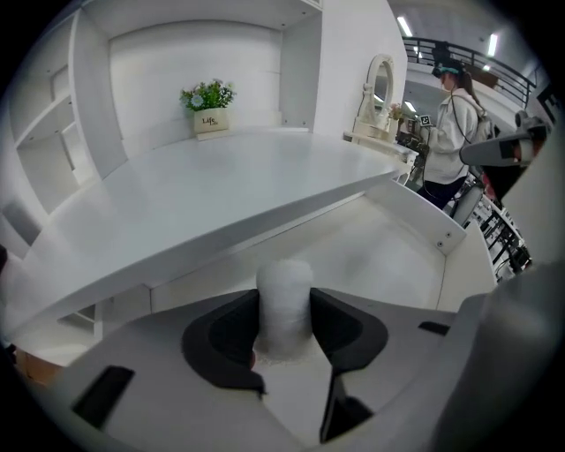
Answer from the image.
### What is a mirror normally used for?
It is used for looking at your own reflection.

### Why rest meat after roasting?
Resting lets the juices redistribute so the meat stays moist when cut.

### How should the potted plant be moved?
Hold the pot, keep it upright

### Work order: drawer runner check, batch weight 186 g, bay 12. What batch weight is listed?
The listed batch weight is 186 g.

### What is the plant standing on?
A white desktop

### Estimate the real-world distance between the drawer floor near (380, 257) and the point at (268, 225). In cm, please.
21.6 centimetres

